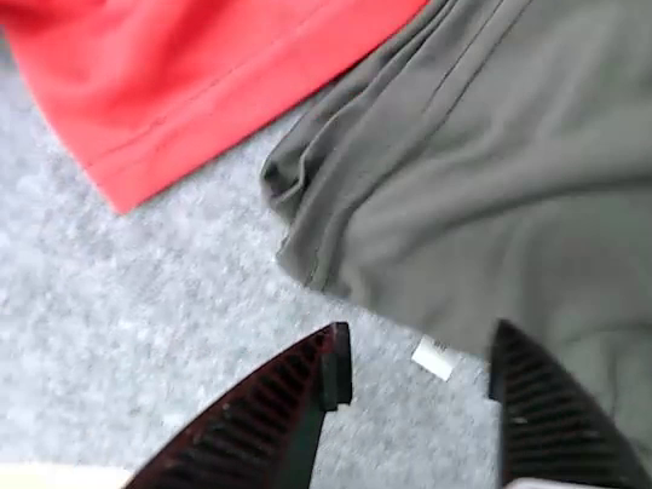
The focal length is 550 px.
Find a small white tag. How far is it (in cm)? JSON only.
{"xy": [431, 357], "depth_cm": 21.0}
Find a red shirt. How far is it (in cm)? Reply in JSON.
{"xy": [206, 51], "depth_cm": 15.2}
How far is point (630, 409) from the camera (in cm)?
22.0
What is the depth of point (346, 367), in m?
0.124
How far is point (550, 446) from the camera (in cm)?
8.9
